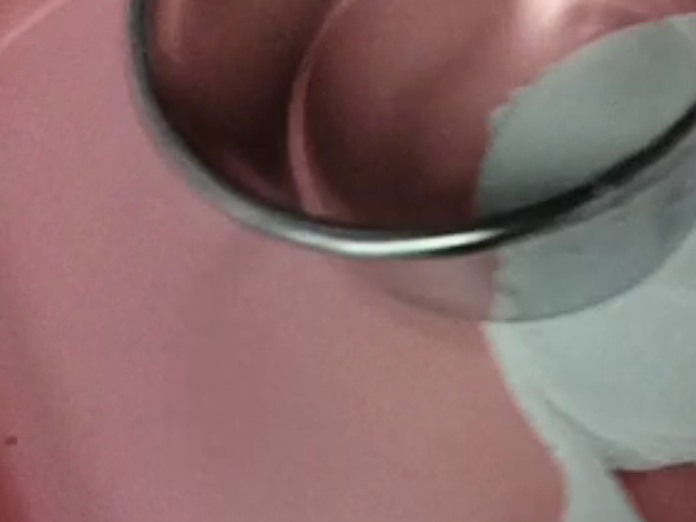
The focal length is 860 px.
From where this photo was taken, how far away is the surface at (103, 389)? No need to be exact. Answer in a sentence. The distance from the camera to the surface at (103, 389) comes out to 111 millimeters.
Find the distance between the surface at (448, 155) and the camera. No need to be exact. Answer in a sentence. The distance between the lens and the surface at (448, 155) is 104 millimeters.
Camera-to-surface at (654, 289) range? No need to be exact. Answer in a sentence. From the look of it, the surface at (654, 289) is 93 millimeters from the camera.
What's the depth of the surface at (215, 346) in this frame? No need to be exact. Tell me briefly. The depth of the surface at (215, 346) is 108 millimeters.
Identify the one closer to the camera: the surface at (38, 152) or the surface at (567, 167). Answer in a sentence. Looking at the surface at (38, 152) and the surface at (567, 167), the camera sits closer to the surface at (567, 167).
